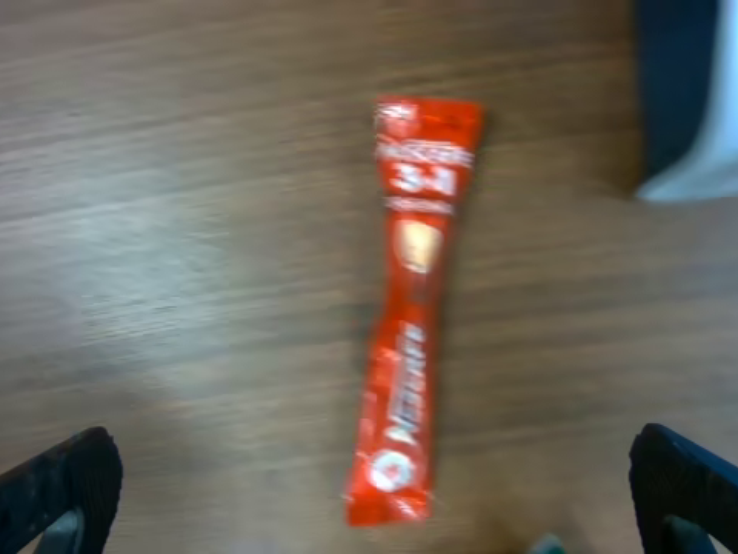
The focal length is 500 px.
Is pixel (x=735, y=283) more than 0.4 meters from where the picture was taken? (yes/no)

No

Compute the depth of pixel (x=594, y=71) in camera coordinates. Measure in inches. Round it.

7 inches

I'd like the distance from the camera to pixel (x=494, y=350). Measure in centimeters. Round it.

19 centimeters

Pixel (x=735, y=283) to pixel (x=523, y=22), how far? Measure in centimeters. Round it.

12 centimeters

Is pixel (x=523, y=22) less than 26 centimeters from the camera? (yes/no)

Yes

